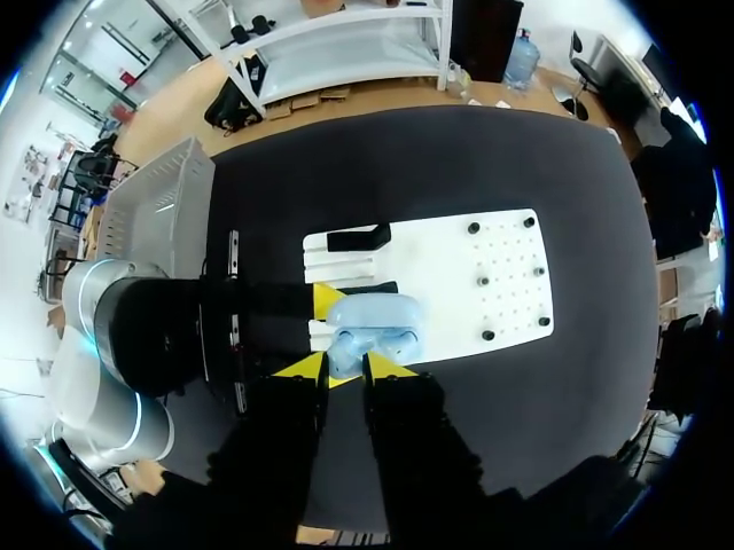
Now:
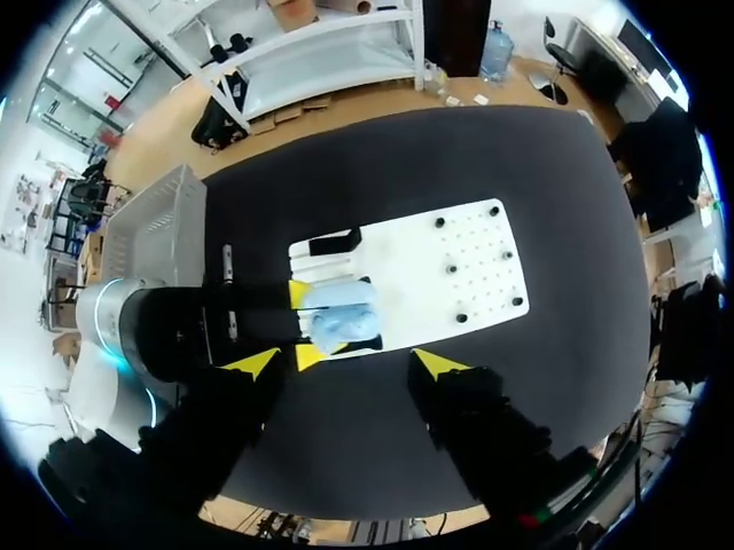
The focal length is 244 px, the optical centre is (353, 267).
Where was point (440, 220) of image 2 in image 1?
[475, 225]
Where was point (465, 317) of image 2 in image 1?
[491, 335]
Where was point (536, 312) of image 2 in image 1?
[560, 333]
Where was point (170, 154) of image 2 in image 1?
[181, 132]
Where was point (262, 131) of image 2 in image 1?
[277, 116]
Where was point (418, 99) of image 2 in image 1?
[440, 98]
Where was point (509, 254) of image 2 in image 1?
[541, 270]
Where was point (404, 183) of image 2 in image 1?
[437, 181]
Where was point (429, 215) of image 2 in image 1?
[463, 219]
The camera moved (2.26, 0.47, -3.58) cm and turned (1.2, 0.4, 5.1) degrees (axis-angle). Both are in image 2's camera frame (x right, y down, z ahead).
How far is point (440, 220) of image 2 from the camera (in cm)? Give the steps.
In image 1: (475, 225)
Lens distortion: too large to triangulate
Depth ≈ 28.2 cm
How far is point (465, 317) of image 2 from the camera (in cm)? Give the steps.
In image 1: (491, 335)
Lens distortion: too large to triangulate
Depth ≈ 26.2 cm
